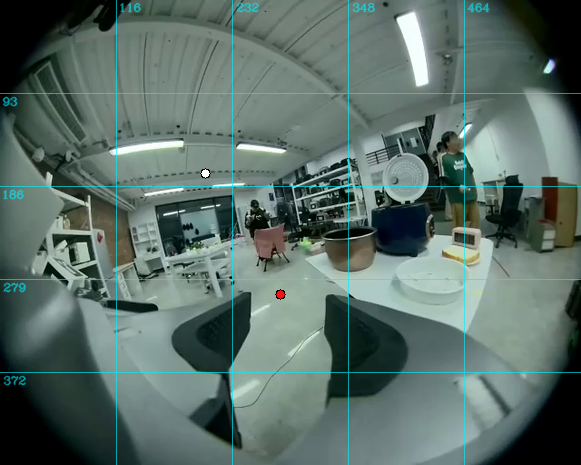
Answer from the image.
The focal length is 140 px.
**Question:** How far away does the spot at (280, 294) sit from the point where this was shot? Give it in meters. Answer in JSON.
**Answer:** {"answer_m": 1.72}

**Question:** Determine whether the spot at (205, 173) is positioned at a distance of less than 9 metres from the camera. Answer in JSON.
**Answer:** {"answer": true}

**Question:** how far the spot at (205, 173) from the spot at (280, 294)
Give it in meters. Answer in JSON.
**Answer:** {"answer_m": 4.13}

